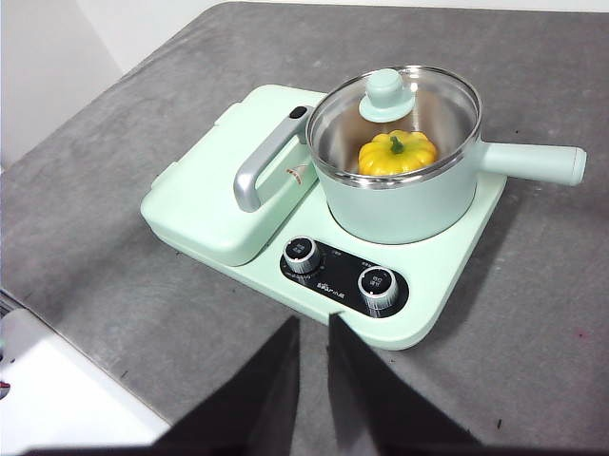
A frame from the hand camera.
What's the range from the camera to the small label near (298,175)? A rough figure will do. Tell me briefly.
464 mm from the camera.

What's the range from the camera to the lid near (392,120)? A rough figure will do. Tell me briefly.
368 mm from the camera.

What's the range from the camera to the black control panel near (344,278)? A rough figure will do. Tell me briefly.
398 mm from the camera.

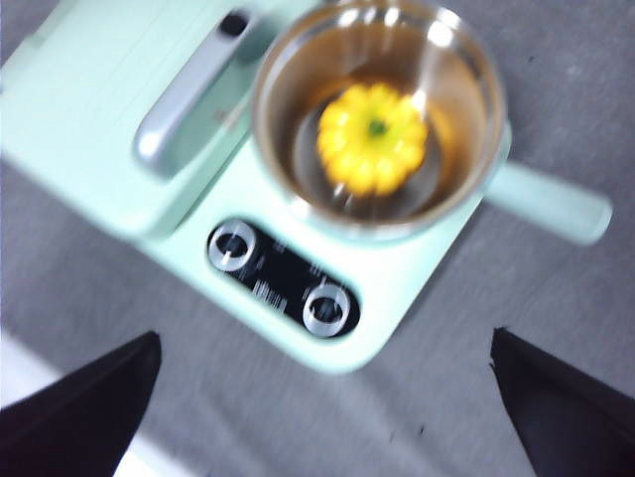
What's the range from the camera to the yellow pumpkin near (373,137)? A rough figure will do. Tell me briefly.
303 mm from the camera.

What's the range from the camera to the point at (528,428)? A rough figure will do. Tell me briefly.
103 mm from the camera.

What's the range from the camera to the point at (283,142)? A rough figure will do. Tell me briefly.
296 mm from the camera.

